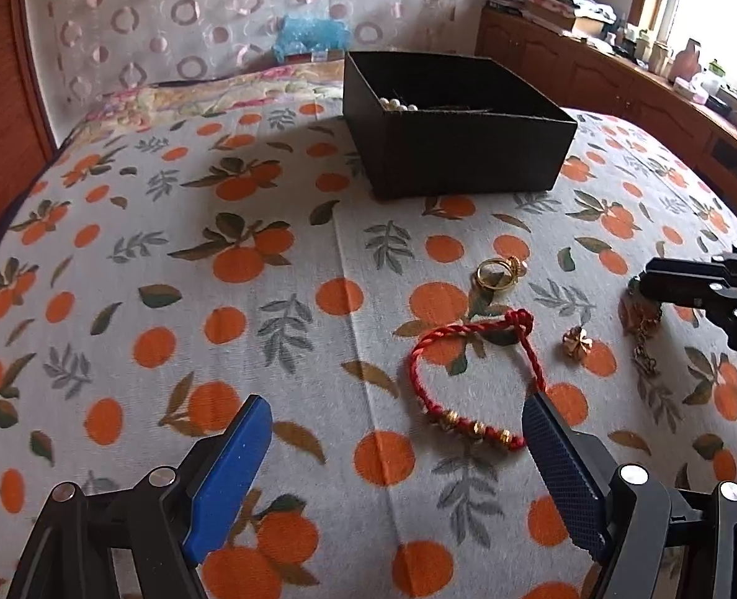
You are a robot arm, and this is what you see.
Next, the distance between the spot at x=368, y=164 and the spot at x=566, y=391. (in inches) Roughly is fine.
7
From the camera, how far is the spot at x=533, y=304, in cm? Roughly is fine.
17
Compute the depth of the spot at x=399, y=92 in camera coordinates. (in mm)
273
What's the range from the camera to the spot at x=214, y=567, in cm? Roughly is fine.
10
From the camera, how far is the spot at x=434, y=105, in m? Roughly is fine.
0.29
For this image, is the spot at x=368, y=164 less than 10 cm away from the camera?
no
